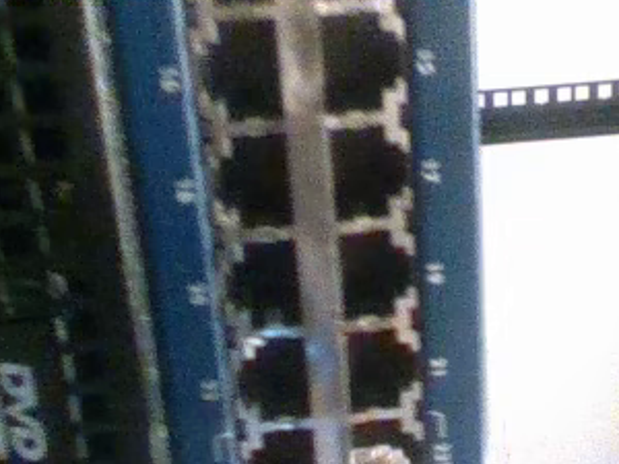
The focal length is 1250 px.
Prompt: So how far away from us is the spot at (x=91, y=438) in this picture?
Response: approximately 0.159 metres

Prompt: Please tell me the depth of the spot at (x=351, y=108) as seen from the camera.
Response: approximately 0.158 metres

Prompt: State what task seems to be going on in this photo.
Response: The camera seems to be lined up close to a panel of ports, perhaps to plug in or inspect something, though no action is visible.

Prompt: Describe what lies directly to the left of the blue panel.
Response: A dark, blackish device with pale lettering is next to the blue panel on its left.

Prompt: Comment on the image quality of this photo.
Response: The image is blurry and grainy, with an overexposed white area on the right.

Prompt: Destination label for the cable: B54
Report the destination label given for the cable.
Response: B54

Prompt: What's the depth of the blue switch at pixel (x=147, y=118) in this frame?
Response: approximately 0.155 metres

